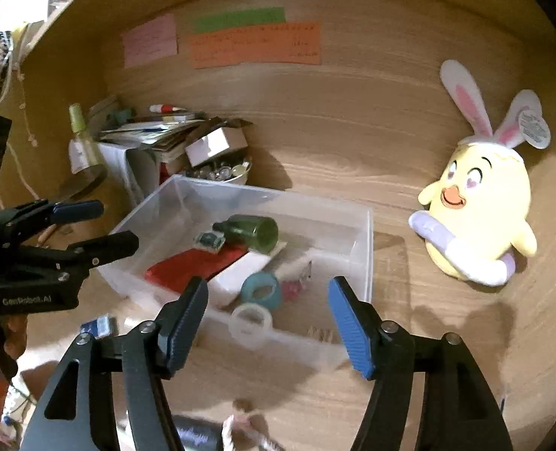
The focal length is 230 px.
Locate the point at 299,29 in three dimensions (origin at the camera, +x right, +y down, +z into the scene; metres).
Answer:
(0.034, -0.266, 0.232)

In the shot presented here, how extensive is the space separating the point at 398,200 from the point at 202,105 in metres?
0.371

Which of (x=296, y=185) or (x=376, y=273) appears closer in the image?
(x=376, y=273)

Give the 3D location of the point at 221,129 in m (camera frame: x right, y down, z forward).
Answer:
(-0.079, -0.136, 0.301)

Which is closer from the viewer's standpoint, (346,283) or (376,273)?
(346,283)

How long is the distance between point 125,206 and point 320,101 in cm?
33.2

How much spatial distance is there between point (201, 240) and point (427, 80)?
37.1 centimetres

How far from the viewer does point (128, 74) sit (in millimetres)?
330

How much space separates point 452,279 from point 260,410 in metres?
0.278

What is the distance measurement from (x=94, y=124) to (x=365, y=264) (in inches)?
19.20

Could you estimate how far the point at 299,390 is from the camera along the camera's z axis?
0.166 metres

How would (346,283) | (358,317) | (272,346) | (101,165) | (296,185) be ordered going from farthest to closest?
(296,185) > (101,165) > (272,346) > (346,283) > (358,317)

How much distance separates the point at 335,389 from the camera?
0.540 ft

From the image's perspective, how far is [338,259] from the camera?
281 mm

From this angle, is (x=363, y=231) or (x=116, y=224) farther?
(x=116, y=224)

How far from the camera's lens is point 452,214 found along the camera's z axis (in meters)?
0.207

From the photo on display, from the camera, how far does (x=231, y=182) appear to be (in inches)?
13.00

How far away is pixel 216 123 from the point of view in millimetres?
321

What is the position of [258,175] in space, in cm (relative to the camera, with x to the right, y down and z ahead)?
(-3.5, -8.8, 40.7)

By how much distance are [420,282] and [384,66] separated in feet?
0.931

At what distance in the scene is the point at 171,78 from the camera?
1.069 ft

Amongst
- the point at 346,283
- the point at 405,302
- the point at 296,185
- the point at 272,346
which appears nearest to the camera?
the point at 346,283

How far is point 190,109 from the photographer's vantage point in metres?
0.358
